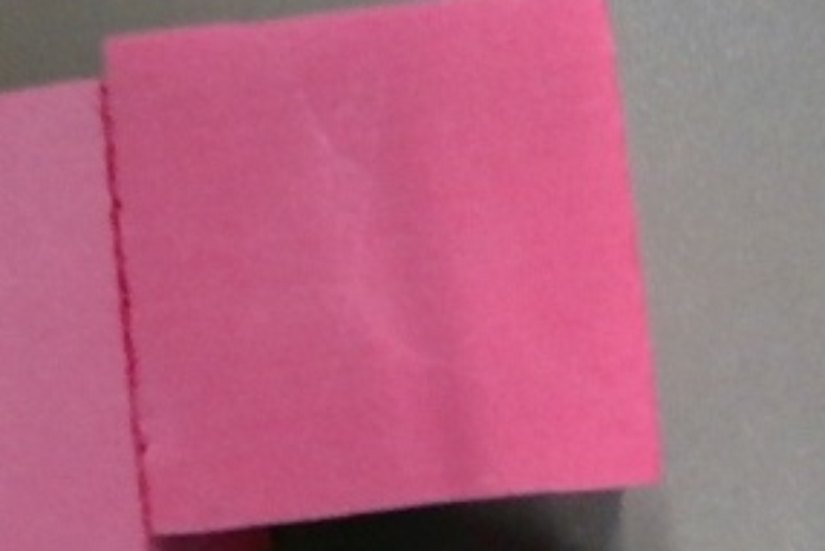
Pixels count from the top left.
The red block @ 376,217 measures 2.3 inches across.
